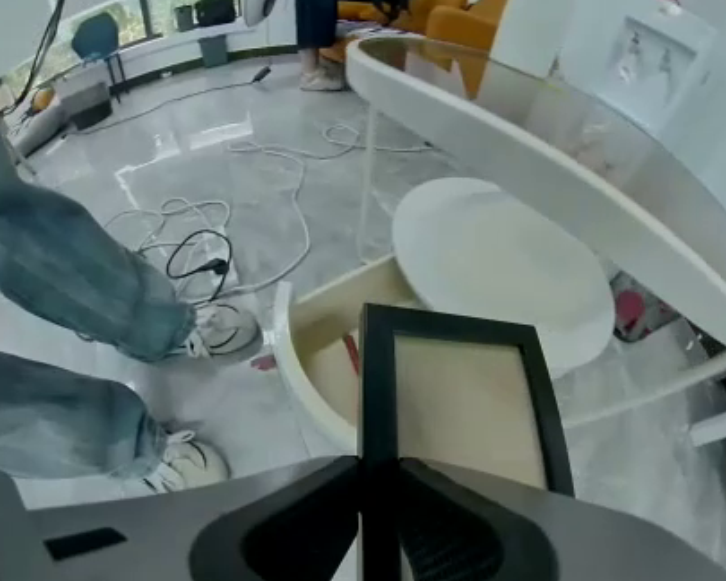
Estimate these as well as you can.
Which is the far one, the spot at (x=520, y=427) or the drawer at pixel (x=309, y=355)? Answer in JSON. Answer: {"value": "drawer at pixel (x=309, y=355)"}
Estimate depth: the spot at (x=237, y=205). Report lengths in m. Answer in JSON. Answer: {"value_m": 0.759}
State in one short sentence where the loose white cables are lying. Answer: The loose white cables are lying on the grey floor.
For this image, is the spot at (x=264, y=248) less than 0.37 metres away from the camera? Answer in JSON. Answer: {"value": false}
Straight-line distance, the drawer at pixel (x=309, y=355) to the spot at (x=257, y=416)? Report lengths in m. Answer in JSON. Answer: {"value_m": 0.160}
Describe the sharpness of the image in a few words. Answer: Somewhat soft and slightly blurry.
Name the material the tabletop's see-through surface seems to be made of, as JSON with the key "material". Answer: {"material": "glass"}
